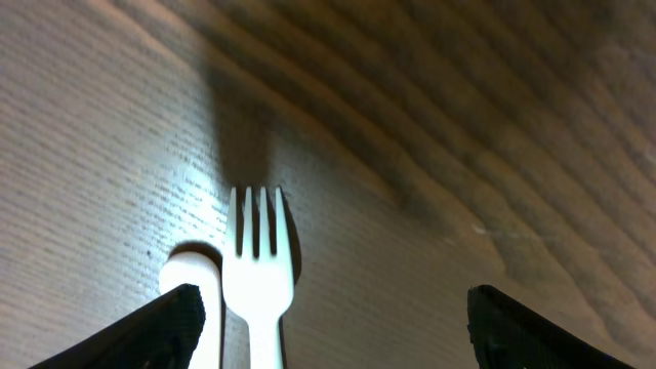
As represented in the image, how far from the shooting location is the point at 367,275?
140 millimetres

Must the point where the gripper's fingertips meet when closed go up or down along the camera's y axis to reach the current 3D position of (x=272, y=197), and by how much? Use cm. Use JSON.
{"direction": "up", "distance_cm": 2.9}

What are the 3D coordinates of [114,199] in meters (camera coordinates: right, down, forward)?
(-0.077, 0.005, 0.118)

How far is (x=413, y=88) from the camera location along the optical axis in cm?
11.2

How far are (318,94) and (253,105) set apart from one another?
0.071 feet

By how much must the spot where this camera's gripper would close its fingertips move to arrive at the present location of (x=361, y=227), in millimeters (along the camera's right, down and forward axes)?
(13, -17, 35)

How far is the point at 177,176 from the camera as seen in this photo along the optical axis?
0.383 ft

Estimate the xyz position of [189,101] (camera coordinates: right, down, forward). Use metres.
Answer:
(-0.046, -0.027, 0.108)

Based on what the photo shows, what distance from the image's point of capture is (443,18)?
0.342 feet

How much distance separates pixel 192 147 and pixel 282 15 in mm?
52

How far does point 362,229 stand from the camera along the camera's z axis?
0.430 feet

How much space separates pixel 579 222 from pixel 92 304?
0.669 ft

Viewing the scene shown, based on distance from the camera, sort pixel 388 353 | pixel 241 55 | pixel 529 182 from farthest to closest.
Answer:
pixel 388 353 → pixel 529 182 → pixel 241 55

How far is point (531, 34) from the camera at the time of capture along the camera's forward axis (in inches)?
4.26

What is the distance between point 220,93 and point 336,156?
1.73 inches

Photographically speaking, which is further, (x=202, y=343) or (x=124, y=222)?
(x=202, y=343)

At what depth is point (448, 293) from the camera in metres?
0.147

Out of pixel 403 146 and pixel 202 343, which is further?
pixel 202 343

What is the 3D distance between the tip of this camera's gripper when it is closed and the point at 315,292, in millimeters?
48

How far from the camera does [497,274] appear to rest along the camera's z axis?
145mm

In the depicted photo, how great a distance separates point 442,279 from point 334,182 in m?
0.066

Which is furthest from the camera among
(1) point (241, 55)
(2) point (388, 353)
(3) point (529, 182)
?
(2) point (388, 353)

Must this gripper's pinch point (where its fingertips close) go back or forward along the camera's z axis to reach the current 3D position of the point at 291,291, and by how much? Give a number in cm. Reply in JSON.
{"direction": "forward", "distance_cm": 4.2}

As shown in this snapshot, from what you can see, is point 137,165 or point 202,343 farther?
point 202,343

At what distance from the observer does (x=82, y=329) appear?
13.8 centimetres

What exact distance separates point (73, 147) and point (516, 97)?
152 mm

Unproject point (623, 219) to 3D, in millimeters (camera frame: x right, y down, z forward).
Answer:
(124, 15, 139)
